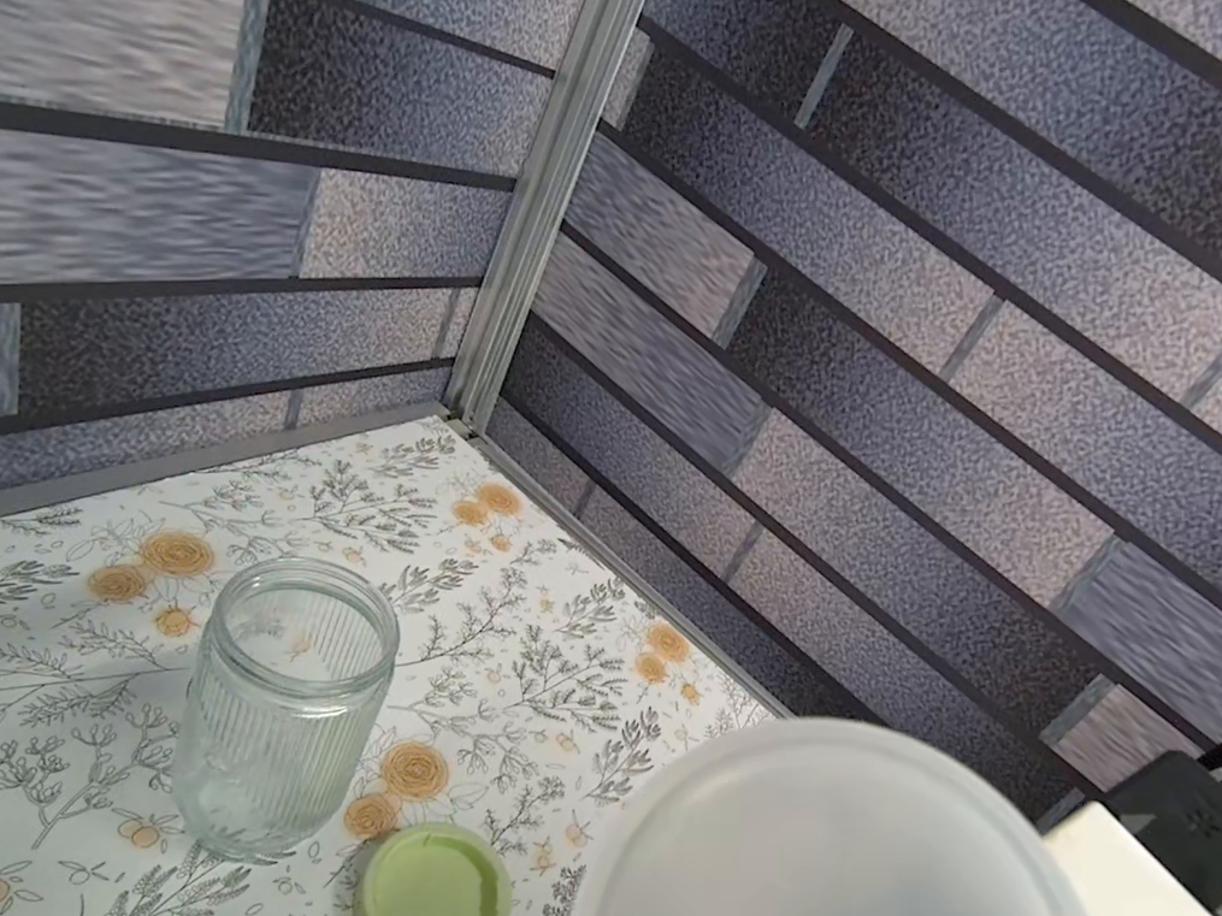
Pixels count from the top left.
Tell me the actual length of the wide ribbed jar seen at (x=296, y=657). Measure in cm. 13.9 cm
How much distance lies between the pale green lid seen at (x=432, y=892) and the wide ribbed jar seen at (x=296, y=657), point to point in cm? 15.6 cm
